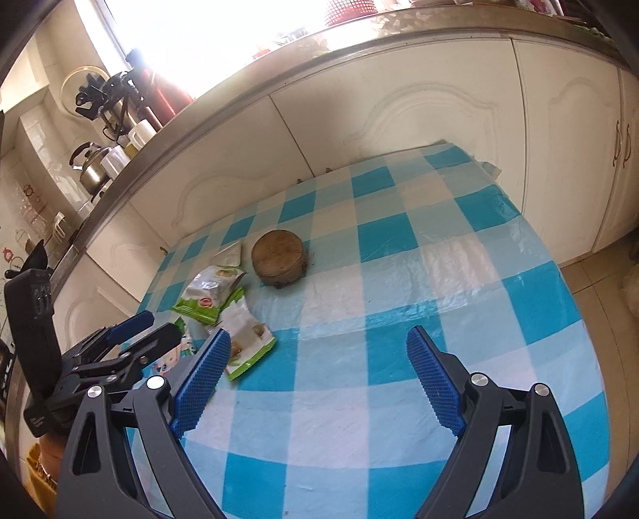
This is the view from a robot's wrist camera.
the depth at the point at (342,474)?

~109 millimeters

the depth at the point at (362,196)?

~296 millimeters

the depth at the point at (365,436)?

~123 millimeters

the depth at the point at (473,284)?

~159 millimeters

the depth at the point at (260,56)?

~229 millimeters

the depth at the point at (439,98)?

~271 millimeters

